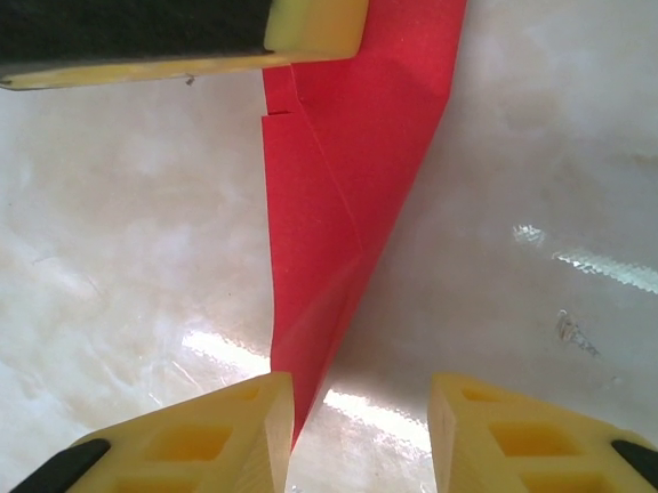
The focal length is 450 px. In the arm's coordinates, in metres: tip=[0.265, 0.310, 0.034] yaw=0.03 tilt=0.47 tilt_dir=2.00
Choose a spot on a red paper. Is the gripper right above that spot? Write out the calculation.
Red paper: pixel (350, 127)
Going straight down, the gripper lands at: (380, 354)
Offset right in the picture ≈ -0.005 m
Offset up in the picture ≈ 0.058 m
Picture right, in the arm's axes = (cos(yaw), sin(yaw)) = (cos(0.03), sin(0.03)) = (1.000, 0.030)
Picture up, in the arm's axes = (-sin(yaw), cos(yaw)) = (-0.030, 1.000)
Move = offset right × picture right + offset up × picture up = -0.005 × (1.000, 0.030) + 0.058 × (-0.030, 1.000) = (-0.007, 0.058) m
Goal = tip + move = (0.265, 0.310) + (-0.007, 0.058) = (0.258, 0.368) m
Length of the move = √((-0.007)² + 0.058²) = 0.058 m
Lined up (within 0.02 m)? 0.058 ≥ 0.02, so no
